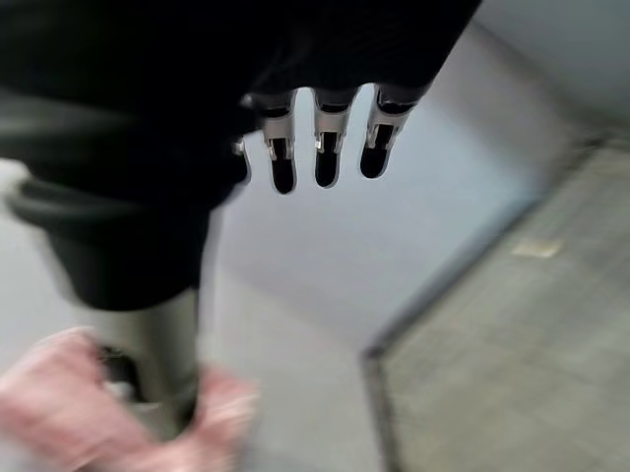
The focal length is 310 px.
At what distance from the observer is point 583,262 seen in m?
0.748

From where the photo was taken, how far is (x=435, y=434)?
0.840m

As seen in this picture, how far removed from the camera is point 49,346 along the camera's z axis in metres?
0.621

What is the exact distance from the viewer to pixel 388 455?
3.087ft

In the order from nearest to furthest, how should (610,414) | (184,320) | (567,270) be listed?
(184,320), (610,414), (567,270)

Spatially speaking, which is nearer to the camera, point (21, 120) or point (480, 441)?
point (21, 120)

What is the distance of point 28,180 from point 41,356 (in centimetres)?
70.5

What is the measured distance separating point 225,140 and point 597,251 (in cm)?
97.3

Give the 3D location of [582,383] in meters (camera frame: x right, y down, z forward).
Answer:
(0.556, 0.263, 0.607)

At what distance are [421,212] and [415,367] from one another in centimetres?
54.6

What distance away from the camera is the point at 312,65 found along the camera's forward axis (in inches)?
2.99

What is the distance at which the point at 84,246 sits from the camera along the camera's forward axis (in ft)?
0.278

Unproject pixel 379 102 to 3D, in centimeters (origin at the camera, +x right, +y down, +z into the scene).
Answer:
(3.1, -5.8, 12.1)

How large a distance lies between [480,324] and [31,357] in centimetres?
109.4

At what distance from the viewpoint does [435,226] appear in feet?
3.794

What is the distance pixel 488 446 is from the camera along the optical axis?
2.296ft

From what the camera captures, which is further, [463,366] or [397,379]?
[397,379]

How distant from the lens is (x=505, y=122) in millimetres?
1025

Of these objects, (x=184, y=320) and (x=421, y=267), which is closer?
(x=184, y=320)

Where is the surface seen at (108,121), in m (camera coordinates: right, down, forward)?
(-0.041, -0.028, 0.067)

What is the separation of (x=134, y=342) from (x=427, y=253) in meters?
1.215

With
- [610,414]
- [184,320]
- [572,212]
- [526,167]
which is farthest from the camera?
[526,167]

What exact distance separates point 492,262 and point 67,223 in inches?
45.81
